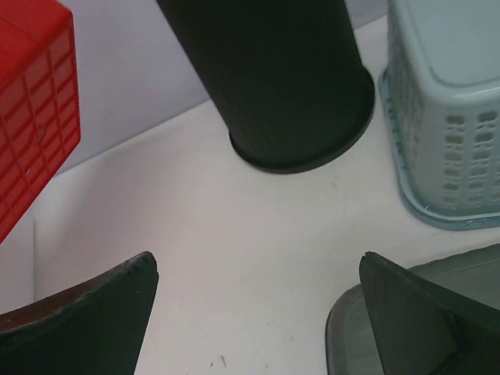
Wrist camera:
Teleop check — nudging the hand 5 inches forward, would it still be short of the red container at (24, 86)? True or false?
true

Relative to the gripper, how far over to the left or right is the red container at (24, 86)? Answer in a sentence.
That's 9 inches left.

